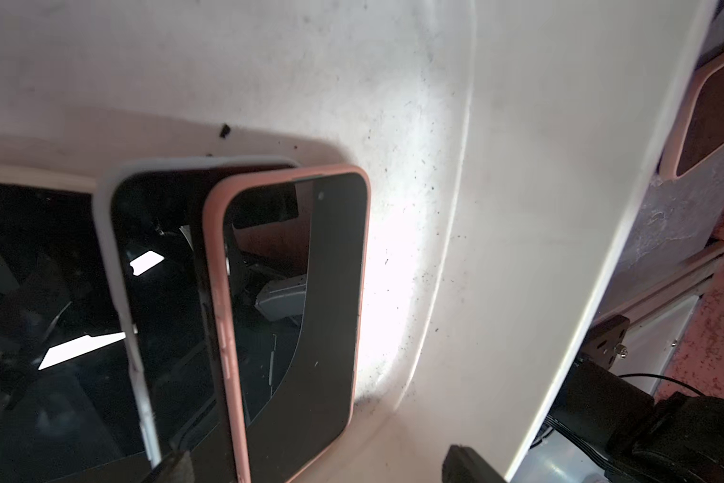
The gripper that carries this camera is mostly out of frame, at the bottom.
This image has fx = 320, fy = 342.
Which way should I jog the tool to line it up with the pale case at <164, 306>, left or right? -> Left.
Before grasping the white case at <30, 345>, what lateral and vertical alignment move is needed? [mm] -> 95 millimetres to the left and 24 millimetres up.
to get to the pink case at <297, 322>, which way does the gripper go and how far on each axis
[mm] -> 10 millimetres to the left, 13 millimetres up and 52 millimetres forward.
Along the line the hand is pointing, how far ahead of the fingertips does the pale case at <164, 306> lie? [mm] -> 26 millimetres.
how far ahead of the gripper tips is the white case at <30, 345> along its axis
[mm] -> 22 millimetres.
